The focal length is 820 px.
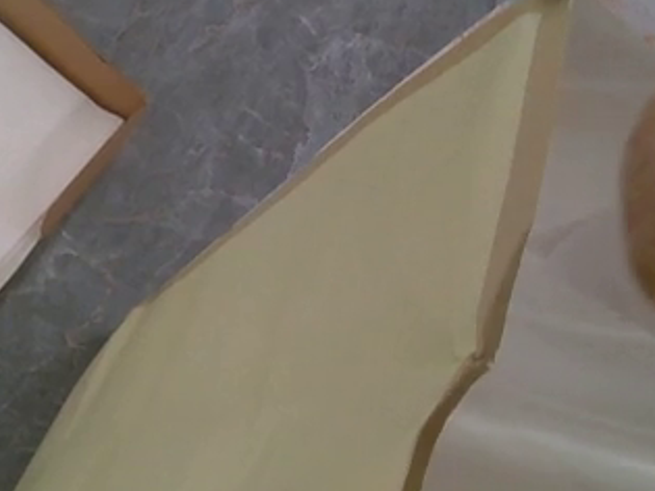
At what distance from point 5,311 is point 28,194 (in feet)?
0.168

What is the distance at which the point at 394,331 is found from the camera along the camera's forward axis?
10.7 centimetres

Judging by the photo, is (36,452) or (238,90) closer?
(36,452)

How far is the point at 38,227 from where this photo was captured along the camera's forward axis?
0.979ft

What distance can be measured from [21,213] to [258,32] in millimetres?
164

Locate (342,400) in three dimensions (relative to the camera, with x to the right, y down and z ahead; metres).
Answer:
(0.002, 0.021, 0.109)

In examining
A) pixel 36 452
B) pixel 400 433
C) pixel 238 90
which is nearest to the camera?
pixel 400 433

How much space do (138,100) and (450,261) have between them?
0.761ft

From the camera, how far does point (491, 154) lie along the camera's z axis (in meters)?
0.106

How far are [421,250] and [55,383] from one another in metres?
0.247

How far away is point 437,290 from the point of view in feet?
0.335

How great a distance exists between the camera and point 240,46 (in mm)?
398

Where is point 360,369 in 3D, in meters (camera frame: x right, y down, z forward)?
(0.004, 0.016, 0.109)

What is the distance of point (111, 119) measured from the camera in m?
0.324

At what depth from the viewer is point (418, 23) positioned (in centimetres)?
45.3

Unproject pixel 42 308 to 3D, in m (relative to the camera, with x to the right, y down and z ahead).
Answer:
(-0.115, 0.026, 0.325)

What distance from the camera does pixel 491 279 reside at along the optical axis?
0.308ft

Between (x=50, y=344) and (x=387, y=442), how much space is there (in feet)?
0.851

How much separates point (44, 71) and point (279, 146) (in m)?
0.119

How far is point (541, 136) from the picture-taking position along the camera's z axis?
0.341ft

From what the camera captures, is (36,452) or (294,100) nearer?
(36,452)

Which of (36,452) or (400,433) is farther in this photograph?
(36,452)

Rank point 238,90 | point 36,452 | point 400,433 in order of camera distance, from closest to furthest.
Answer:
point 400,433 < point 36,452 < point 238,90
